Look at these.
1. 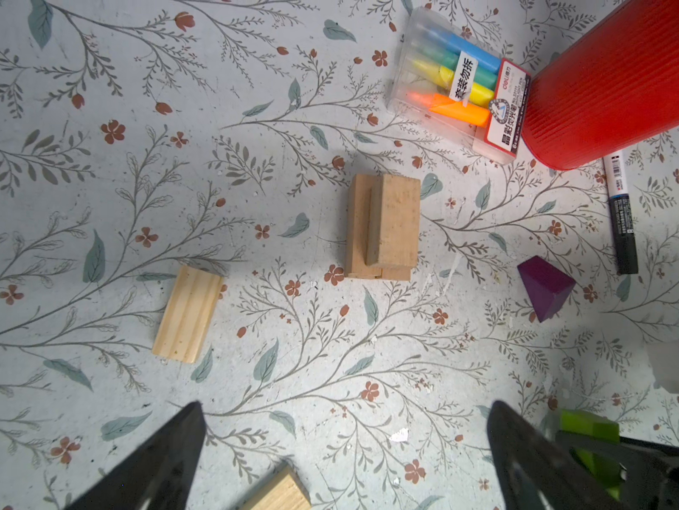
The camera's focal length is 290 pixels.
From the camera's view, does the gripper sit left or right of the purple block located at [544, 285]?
Left
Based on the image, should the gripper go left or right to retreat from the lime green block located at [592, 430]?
Left
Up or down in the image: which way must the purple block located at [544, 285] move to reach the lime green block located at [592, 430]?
Down
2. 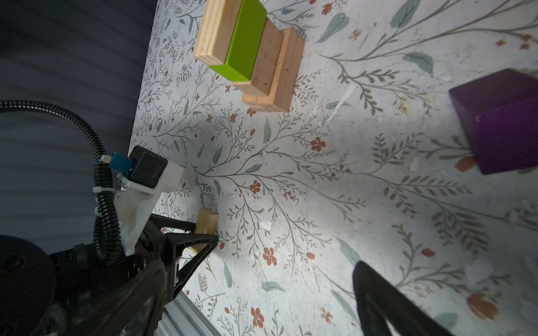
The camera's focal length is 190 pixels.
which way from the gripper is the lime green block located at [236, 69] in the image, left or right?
Left
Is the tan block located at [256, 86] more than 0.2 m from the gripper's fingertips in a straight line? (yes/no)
No
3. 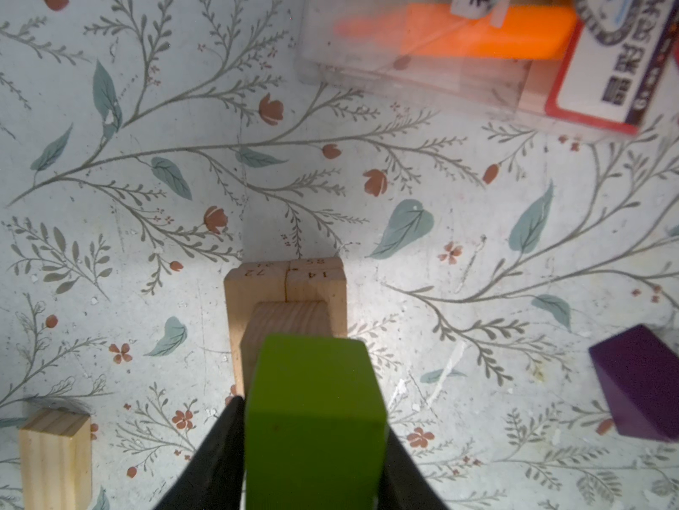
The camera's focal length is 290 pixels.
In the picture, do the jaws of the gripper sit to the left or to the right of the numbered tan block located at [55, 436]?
Right
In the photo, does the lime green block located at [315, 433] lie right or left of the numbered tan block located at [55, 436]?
Right
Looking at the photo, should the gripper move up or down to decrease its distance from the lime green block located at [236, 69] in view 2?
Up
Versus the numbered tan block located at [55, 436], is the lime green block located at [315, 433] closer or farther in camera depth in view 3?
Closer
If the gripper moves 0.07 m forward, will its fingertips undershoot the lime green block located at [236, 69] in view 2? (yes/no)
Yes
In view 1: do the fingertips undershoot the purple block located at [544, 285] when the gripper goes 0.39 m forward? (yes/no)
No
